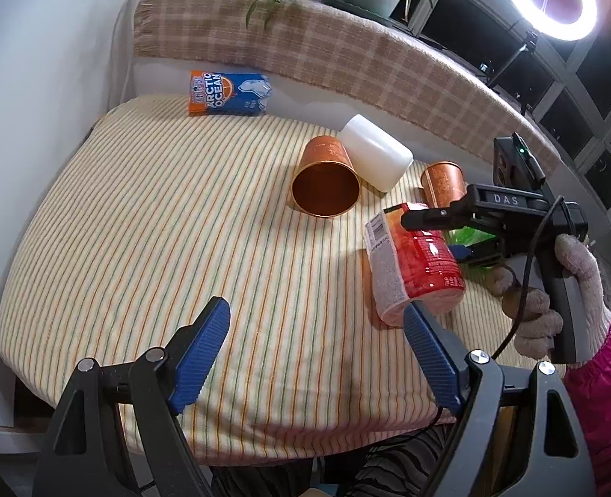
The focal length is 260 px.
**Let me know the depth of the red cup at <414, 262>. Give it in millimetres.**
203

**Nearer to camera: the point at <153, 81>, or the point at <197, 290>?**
point at <197, 290>

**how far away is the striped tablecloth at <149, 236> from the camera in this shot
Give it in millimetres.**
220

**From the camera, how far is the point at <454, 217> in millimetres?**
182

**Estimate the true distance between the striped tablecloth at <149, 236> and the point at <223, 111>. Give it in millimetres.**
229

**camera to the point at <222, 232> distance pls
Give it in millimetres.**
247

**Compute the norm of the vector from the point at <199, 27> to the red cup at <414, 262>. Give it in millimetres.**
435

